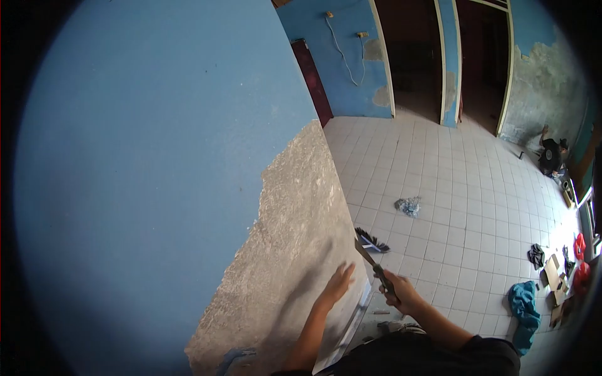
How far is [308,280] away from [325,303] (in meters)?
0.111

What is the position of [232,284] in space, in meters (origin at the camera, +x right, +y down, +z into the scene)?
(-0.114, 0.135, 0.239)

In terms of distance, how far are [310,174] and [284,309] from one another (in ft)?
1.012

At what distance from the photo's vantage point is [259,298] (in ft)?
0.980

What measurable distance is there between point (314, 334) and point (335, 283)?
129 millimetres

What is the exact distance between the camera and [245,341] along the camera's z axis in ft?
0.907

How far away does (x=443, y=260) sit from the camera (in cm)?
142.0

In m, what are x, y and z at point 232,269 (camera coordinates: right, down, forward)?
(-0.109, 0.109, 0.238)

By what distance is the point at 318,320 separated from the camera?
0.334 meters

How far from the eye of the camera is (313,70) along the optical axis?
2.630 meters

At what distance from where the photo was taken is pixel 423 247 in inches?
62.49

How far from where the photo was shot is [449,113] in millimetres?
2332

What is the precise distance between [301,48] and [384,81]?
4.494 ft

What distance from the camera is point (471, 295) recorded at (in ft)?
3.588

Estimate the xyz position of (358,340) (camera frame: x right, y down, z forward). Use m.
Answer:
(0.326, 1.036, 1.013)

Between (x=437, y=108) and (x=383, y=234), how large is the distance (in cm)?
230.5

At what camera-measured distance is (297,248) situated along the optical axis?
37.3 centimetres
